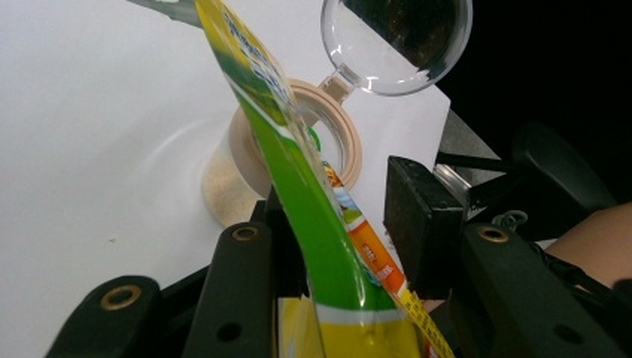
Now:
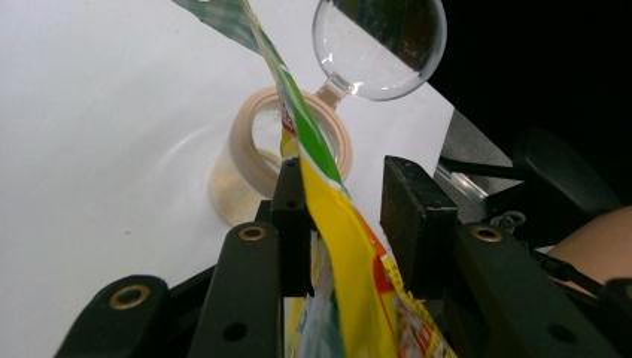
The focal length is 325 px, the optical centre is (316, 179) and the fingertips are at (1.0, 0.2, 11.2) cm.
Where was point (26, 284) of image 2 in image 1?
out of view
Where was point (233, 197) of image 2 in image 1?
[229, 198]
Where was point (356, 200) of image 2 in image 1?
[358, 200]
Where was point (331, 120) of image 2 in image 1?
[339, 116]
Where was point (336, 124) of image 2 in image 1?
[344, 121]
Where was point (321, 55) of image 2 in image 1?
[329, 46]
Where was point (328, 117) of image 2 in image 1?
[336, 112]
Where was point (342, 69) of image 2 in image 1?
[351, 61]
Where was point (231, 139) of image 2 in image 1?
[231, 134]
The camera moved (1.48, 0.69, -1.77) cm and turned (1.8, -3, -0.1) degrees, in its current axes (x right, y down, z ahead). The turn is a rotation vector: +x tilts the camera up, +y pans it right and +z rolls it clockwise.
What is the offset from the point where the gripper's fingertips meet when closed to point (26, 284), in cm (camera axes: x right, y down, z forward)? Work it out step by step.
Same point in image 1: out of view, so can't triangulate
Depth ≈ 19.3 cm
Right of the camera ≈ -17.4 cm
Down from the camera ≈ 6.3 cm
From the fingertips = (right, down, depth) - fingertips = (-17.4, 6.3, 19.3) - (1.0, 0.2, 11.2) = (-18.4, 6.1, 8.1) cm
Between the fingers? no
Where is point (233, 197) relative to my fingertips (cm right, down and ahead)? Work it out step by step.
Same point in image 1: (229, 198)
Lens distortion: small
With the camera's turn undone = (229, 198) rotated by (-1.8, 3, 0.1) degrees = (247, 208)
Shift in x = 247 - 233 = 14 px
Pixels from centre = 247 - 316 = -69 px
Depth = (focal length · move right - pixels from centre · move ahead) / shift = (325 · 1.48 - (-69) · (-1.77)) / 14 = (481 - 122.13) / 14 = 358.87 / 14 = 25.6 cm
Right of the camera = (x - centre x) · depth / focal length = (233 - 316) · 25.6 / 325 = -6.5 cm
Down from the camera = (y - centre y) · depth / focal length = (197 - 179) · 25.6 / 325 = 1.4 cm
From the fingertips = (right, down, depth) - fingertips = (-6.5, 1.4, 25.6) - (1.0, 0.2, 11.2) = (-7.5, 1.2, 14.4) cm
Between the fingers? no
